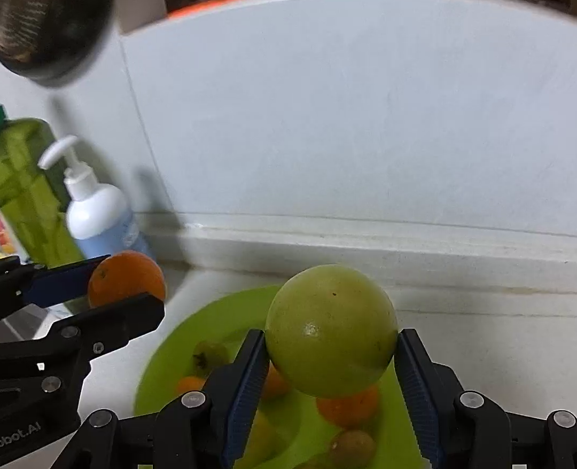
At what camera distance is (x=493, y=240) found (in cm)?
24.7

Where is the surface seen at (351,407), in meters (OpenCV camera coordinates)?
(0.036, 0.107, 0.181)

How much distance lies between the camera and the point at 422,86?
0.626ft

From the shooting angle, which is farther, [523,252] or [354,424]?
[523,252]

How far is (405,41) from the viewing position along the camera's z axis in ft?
0.574

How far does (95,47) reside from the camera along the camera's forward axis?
0.223 meters

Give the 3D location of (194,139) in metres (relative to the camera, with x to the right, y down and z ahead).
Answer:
(-0.082, -0.081, 0.267)

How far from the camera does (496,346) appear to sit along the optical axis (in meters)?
0.223

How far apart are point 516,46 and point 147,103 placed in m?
0.288

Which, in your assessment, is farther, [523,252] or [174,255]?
[174,255]

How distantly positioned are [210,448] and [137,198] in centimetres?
31.9

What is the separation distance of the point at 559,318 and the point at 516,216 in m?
0.113

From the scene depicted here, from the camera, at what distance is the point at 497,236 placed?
0.803ft

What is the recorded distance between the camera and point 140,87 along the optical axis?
0.244 metres

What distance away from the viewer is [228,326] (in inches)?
10.65

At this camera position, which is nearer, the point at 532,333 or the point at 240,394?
the point at 240,394

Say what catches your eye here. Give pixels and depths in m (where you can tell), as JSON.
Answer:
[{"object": "orange", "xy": [127, 279], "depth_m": 0.140}, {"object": "white counter", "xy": [568, 361], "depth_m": 0.189}, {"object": "green apple", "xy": [331, 329], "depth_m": 0.099}, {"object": "green soap bottle", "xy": [20, 185]}]

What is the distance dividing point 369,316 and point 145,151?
271 mm
